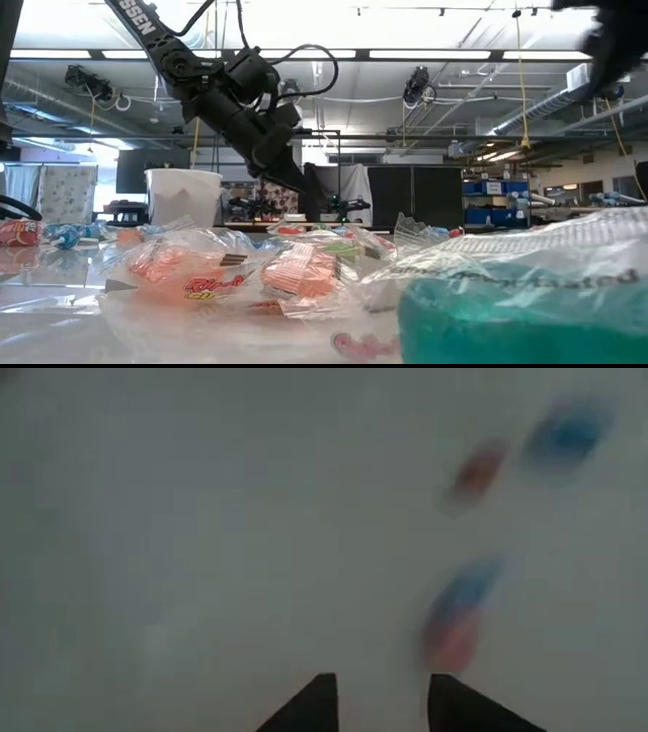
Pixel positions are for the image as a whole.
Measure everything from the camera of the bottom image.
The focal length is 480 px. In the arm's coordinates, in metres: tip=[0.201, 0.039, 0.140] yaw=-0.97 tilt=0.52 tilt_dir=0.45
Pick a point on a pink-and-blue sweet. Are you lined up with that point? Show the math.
Pink-and-blue sweet: at (458, 616)
Spot straight below the gripper: (335, 688)
Error right in the picture ≈ 0.071 m
Error up in the picture ≈ 0.041 m
Picture right, in the arm's axes = (cos(yaw), sin(yaw)) = (cos(-0.97), sin(-0.97)) = (0.565, -0.825)
Picture up, in the arm's axes = (-sin(yaw), cos(yaw)) = (0.825, 0.565)
Move = error right × picture right + error up × picture up = 0.071 × (0.565, -0.825) + 0.041 × (0.825, 0.565) = (0.074, -0.035) m
Target = tip + move = (0.201, 0.039) + (0.074, -0.035) = (0.275, 0.004) m
Length of the move = √(0.074² + (-0.035)²) = 0.082 m
Lined up (within 0.02 m)? 0.082 ≥ 0.02, so no
